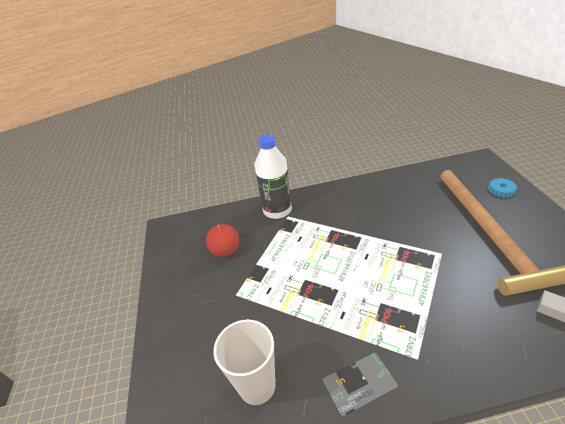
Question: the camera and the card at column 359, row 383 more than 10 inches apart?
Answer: yep

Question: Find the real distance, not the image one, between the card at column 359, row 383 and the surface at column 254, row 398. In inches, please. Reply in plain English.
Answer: The 3D distance between the card at column 359, row 383 and the surface at column 254, row 398 comes to 5.5 inches.

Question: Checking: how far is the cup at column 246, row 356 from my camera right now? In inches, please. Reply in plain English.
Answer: The cup at column 246, row 356 sits 19.9 inches from the camera.

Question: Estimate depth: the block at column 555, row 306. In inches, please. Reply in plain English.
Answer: The block at column 555, row 306 appears at a camera distance of 21.0 inches.

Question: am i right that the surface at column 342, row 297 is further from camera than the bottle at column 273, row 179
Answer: nope

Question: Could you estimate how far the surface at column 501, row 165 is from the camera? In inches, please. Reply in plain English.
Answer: The range from the camera to the surface at column 501, row 165 is 32.3 inches.

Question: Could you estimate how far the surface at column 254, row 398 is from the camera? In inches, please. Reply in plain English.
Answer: The surface at column 254, row 398 appears at a camera distance of 18.6 inches.

